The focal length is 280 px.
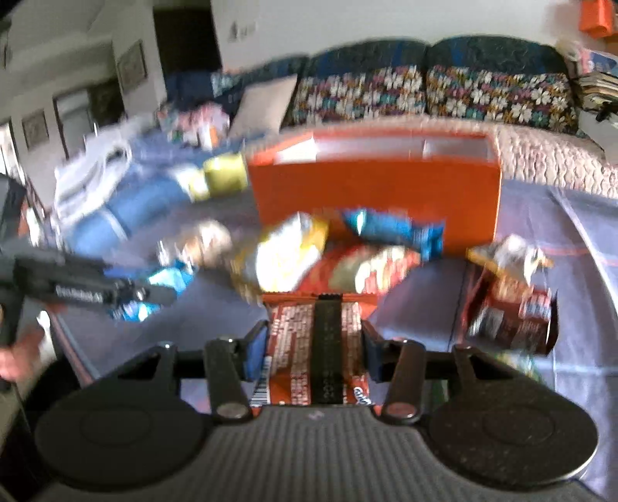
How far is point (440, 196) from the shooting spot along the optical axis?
24.6 cm

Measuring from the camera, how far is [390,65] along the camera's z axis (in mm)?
1237

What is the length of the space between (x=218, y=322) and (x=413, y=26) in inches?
73.12

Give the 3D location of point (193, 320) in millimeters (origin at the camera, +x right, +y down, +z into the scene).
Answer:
(-122, 63, 260)

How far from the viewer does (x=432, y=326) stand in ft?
0.679

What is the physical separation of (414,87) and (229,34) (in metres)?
1.737

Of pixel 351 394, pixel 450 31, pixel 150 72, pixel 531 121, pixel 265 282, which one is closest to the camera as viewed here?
pixel 351 394

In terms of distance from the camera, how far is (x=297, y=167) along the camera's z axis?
30.3cm

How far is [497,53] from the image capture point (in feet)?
3.181

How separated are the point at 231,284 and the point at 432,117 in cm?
119.0

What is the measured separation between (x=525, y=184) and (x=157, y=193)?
1.064 m

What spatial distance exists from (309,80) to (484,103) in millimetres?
963

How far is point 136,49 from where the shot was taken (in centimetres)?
232.3

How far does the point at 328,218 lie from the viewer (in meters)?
0.321

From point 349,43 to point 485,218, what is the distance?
1.711 metres

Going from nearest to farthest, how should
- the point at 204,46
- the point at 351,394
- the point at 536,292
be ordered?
the point at 351,394
the point at 536,292
the point at 204,46

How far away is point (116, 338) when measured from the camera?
246 millimetres

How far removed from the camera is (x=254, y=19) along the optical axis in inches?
65.14

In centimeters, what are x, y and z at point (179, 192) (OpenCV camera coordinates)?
(-51.6, -23.6, 96.1)

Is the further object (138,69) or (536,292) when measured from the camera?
(138,69)

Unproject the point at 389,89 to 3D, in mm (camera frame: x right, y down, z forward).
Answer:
(350, -825, 1220)

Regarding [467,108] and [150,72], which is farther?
[150,72]

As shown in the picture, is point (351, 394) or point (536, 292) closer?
point (351, 394)
